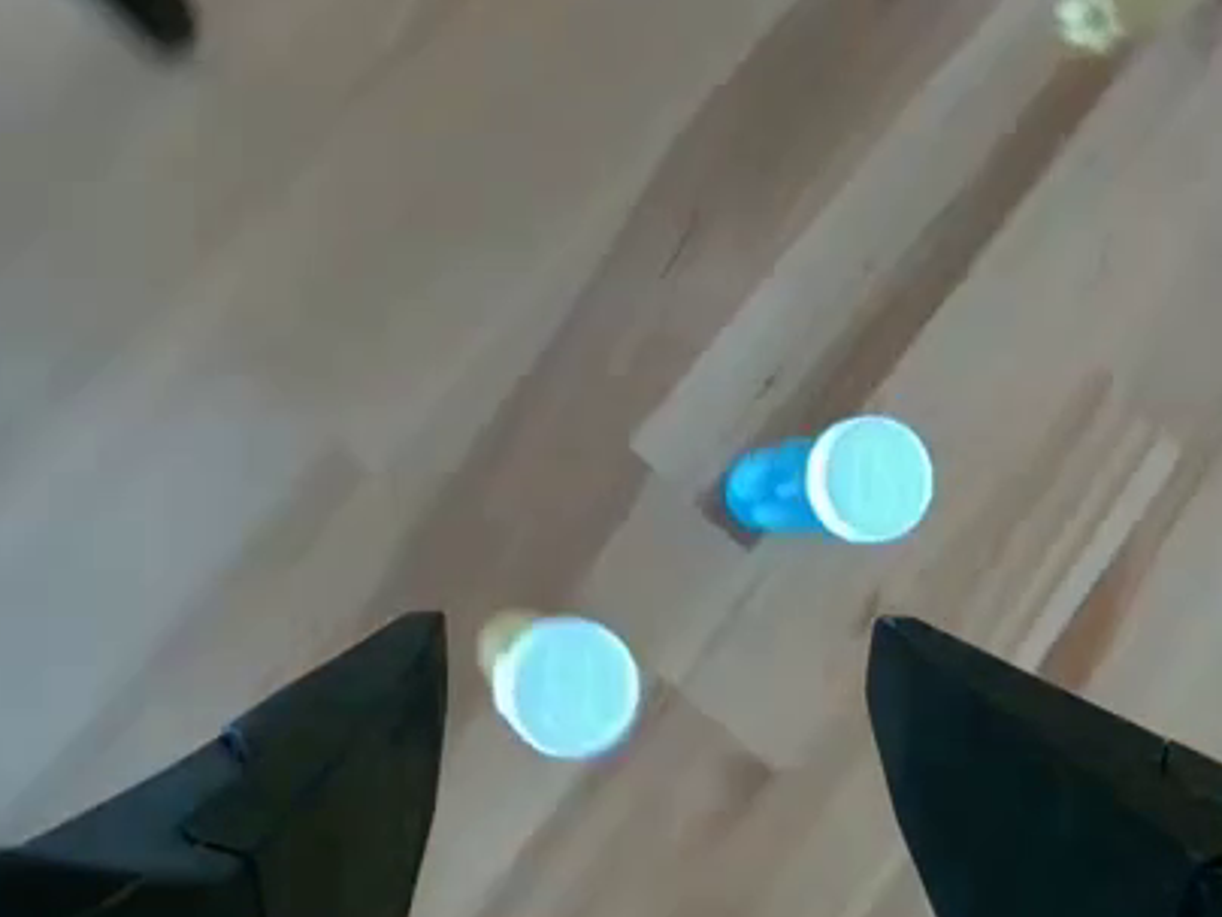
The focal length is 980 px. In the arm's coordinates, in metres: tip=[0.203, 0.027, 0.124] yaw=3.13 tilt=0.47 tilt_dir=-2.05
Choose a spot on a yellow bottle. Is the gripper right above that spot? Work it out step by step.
Yellow bottle: at (570, 685)
Spot straight below the gripper: (546, 619)
Gap right in the image ≈ 0.004 m
Gap up in the image ≈ -0.013 m
Image right, in the arm's axes = (cos(yaw), sin(yaw)) = (cos(3.13), sin(3.13)) = (-1.000, 0.012)
Image up, in the arm's axes = (-sin(yaw), cos(yaw)) = (-0.012, -1.000)
Move = gap right × image right + gap up × image up = 0.004 × (-1.000, 0.012) + (-0.013) × (-0.012, -1.000) = (-0.004, 0.013) m
Target = tip + move = (0.203, 0.027) + (-0.004, 0.013) = (0.199, 0.040) m
Distance to move = √((-0.004)² + 0.013²) = 0.014 m
Lined up (within 0.02 m)? 0.014 < 0.02, so yes
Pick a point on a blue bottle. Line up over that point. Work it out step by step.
Blue bottle: at (833, 485)
Spot straight below the gripper: (546, 619)
Gap right in the image ≈ 0.061 m
Gap up in the image ≈ 0.027 m
Image right, in the arm's axes = (cos(yaw), sin(yaw)) = (cos(3.13), sin(3.13)) = (-1.000, 0.012)
Image up, in the arm's axes = (-sin(yaw), cos(yaw)) = (-0.012, -1.000)
Move = gap right × image right + gap up × image up = 0.061 × (-1.000, 0.012) + 0.027 × (-0.012, -1.000) = (-0.061, -0.026) m
Target = tip + move = (0.203, 0.027) + (-0.061, -0.026) = (0.142, 0.001) m
Distance to move = √((-0.061)² + (-0.026)²) = 0.066 m
Already lined up (within 0.02 m)? 0.066 ≥ 0.02, so no
